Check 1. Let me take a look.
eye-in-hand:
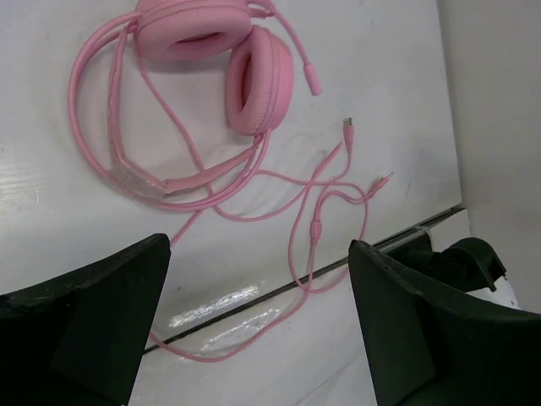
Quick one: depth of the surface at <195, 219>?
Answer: 35cm
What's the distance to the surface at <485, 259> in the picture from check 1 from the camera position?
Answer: 46cm
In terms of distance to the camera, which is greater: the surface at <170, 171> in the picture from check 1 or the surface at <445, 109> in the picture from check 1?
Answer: the surface at <445, 109> in the picture from check 1
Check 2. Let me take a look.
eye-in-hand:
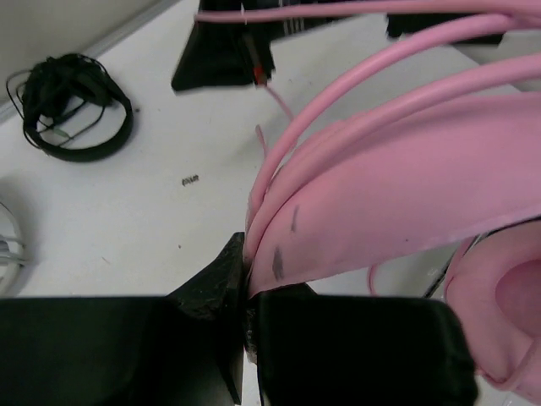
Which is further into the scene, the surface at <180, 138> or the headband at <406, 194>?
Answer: the surface at <180, 138>
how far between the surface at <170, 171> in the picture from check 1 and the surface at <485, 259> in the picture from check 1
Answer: 44cm
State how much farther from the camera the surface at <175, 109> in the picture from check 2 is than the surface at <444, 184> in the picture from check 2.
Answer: 51cm
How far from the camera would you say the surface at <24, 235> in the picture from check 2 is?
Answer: 50cm
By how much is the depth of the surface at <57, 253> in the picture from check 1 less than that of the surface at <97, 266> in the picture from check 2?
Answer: 21cm
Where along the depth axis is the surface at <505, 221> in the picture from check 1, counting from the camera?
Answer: 72cm
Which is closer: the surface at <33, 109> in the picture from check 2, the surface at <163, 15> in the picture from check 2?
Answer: the surface at <33, 109> in the picture from check 2
